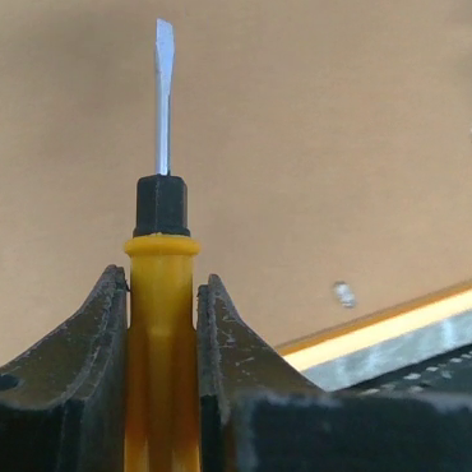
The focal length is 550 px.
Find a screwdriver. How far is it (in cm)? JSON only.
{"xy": [161, 249], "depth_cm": 12.8}
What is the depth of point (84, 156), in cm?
26.8
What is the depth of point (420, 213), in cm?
35.1
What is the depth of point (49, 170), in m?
0.264
